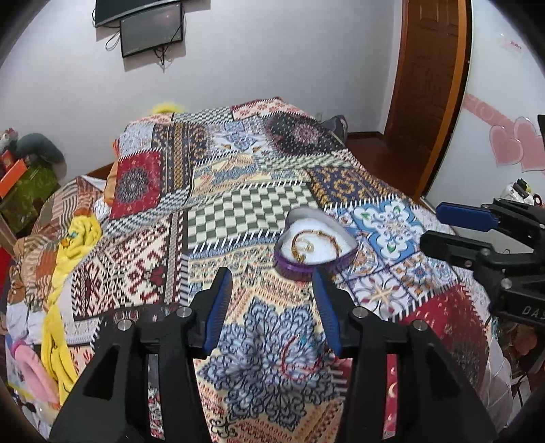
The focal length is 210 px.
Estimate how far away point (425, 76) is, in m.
1.126
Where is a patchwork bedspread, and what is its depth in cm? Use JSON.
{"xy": [238, 211], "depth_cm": 30.6}
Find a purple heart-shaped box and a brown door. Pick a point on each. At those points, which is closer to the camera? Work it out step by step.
Purple heart-shaped box: at (306, 269), depth ≈ 21.4 cm
Brown door: at (429, 85), depth ≈ 114.4 cm
Depths: 21.4 < 114.4
Closer to the camera: purple heart-shaped box
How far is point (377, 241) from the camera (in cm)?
28.2
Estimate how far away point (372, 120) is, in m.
1.853
